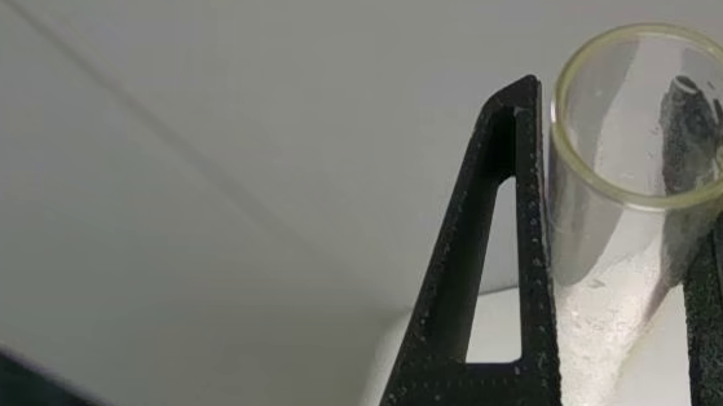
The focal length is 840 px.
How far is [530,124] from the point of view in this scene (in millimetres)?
114

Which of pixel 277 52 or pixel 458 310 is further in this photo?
pixel 277 52

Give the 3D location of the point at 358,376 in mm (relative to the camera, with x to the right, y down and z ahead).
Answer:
(2, 149, 748)

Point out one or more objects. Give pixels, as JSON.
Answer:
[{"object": "empty tube", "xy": [638, 193]}]

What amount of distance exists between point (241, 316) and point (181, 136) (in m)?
0.212

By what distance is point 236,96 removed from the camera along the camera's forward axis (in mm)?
504

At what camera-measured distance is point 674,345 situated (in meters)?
0.457

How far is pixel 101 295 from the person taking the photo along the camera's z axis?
754 mm

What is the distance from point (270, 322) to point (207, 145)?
21.2cm

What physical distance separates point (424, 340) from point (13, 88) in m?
0.524

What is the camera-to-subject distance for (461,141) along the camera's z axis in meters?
0.476

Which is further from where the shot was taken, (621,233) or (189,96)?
(189,96)

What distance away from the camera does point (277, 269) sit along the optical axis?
644 mm

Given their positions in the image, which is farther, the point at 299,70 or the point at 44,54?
the point at 44,54

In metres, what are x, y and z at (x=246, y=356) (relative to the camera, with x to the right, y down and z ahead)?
(-0.094, 0.131, 0.772)

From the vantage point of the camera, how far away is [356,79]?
0.463 meters

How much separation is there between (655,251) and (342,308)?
1.880 feet

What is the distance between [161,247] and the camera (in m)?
0.664
